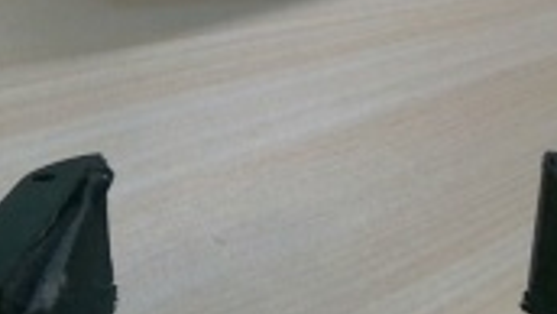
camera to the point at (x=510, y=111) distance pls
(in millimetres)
216 millimetres
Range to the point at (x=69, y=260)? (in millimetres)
80 millimetres
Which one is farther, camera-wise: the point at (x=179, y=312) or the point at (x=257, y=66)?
the point at (x=257, y=66)
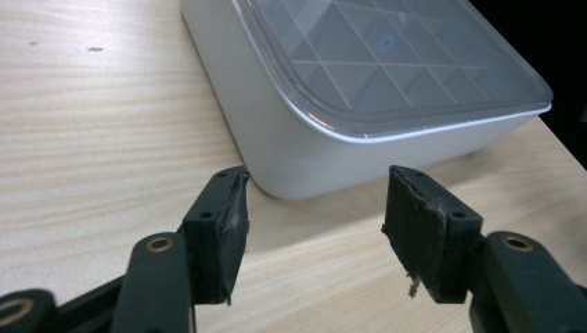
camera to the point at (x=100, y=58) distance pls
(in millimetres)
206 millimetres
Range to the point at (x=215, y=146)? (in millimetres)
208 millimetres
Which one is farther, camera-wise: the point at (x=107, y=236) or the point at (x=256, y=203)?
the point at (x=256, y=203)
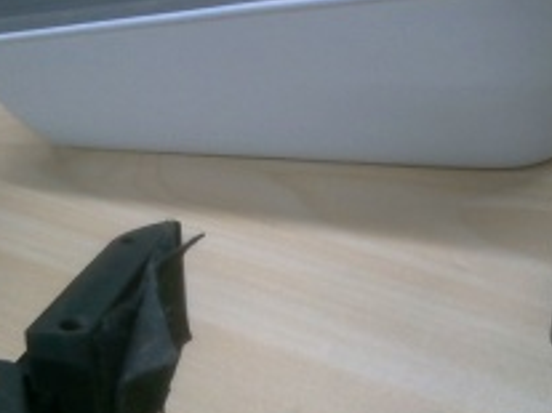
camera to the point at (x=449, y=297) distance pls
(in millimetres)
183 millimetres
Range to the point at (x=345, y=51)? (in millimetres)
177 millimetres
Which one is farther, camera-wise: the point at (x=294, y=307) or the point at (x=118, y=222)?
the point at (x=118, y=222)
